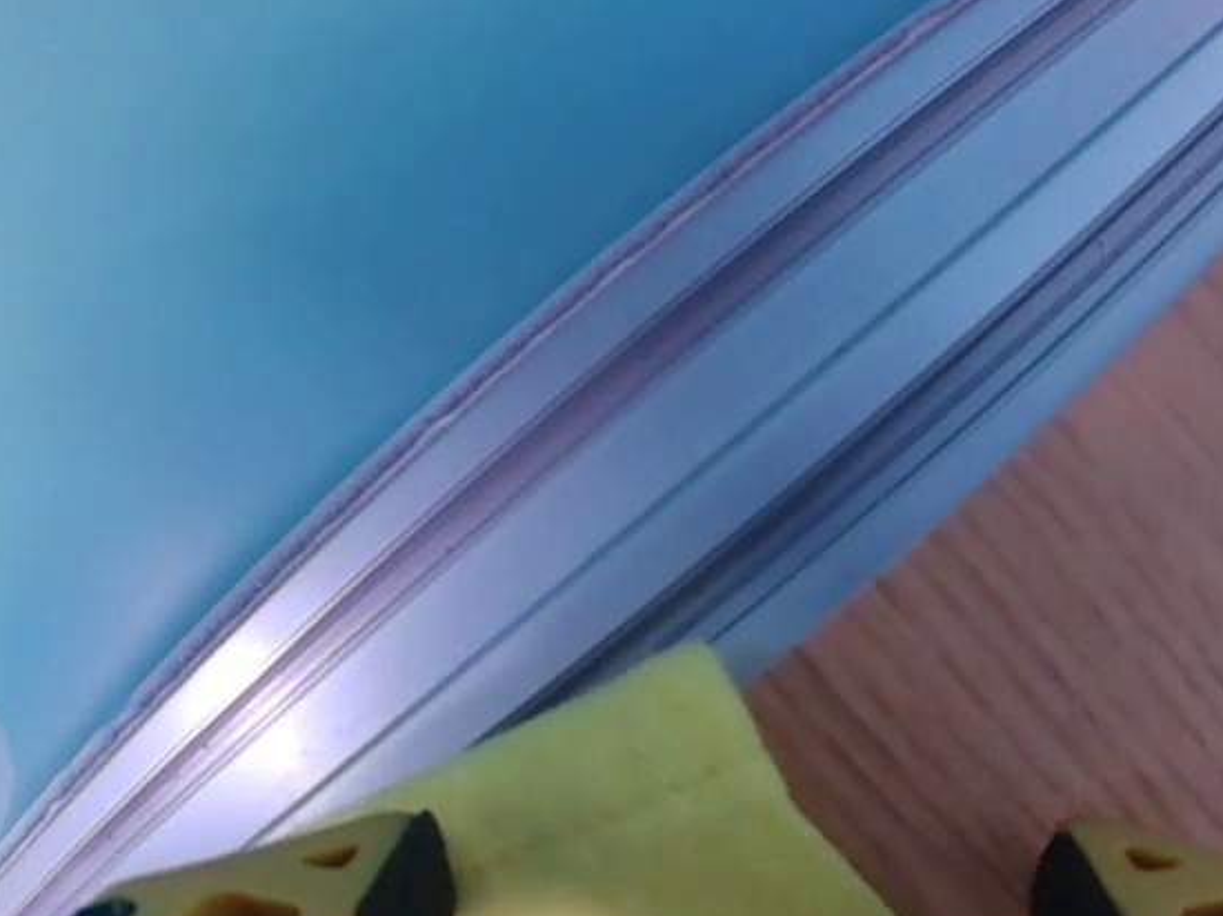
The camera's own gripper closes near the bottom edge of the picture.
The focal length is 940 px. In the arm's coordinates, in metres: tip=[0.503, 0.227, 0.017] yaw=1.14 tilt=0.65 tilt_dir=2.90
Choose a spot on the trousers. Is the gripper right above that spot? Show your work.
Trousers: at (650, 823)
Going straight down, the gripper lands at: (784, 847)
Gap right in the image ~ -0.015 m
Gap up in the image ~ 0.002 m
Image right, in the arm's axes = (cos(yaw), sin(yaw)) = (cos(1.14), sin(1.14)) = (0.418, 0.909)
Image up, in the arm's axes = (-sin(yaw), cos(yaw)) = (-0.909, 0.418)
Move = gap right * image right + gap up * image up = -0.015 * (0.418, 0.909) + 0.002 * (-0.909, 0.418) = (-0.008, -0.013) m
Target = tip + move = (0.503, 0.227) + (-0.008, -0.013) = (0.495, 0.214) m
Distance to move = sqrt((-0.008)**2 + (-0.013)**2) = 0.015 m
Lined up (within 0.02 m)? 0.015 < 0.02, so yes
